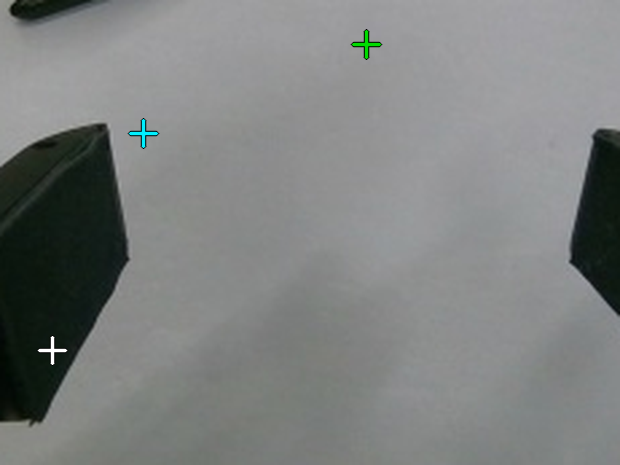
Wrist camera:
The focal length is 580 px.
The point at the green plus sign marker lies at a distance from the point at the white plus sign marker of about 12.8 centimeters.
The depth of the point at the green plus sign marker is 17.1 centimeters.
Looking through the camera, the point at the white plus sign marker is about 8.0 centimeters away.
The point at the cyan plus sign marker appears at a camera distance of 16.1 centimeters.
